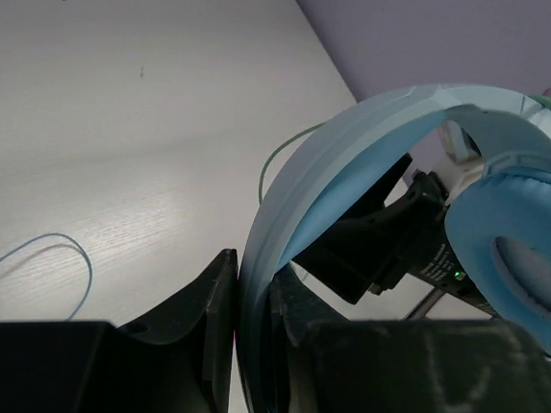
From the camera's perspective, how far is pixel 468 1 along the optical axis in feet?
2.114

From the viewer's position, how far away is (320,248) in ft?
0.943

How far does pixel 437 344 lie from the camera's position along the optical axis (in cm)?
3.3

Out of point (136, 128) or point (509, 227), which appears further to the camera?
point (136, 128)

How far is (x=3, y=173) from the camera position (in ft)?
1.241

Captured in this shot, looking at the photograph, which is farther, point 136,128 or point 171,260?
point 136,128

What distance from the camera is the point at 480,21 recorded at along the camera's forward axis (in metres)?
0.641

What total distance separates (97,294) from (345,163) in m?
0.355

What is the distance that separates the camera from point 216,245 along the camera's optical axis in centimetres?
48.6

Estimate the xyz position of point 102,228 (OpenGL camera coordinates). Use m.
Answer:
(-0.193, -0.024, -0.412)

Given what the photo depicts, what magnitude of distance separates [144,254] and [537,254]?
37.5 centimetres

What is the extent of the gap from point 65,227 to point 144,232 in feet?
0.274

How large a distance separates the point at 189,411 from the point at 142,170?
0.441 metres

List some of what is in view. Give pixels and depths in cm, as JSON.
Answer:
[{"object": "wide headband", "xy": [341, 154], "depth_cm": 11.0}]

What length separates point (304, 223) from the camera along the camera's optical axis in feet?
0.388

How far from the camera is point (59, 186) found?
0.404 metres

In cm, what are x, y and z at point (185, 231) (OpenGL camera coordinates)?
(-11.3, -3.2, -46.7)
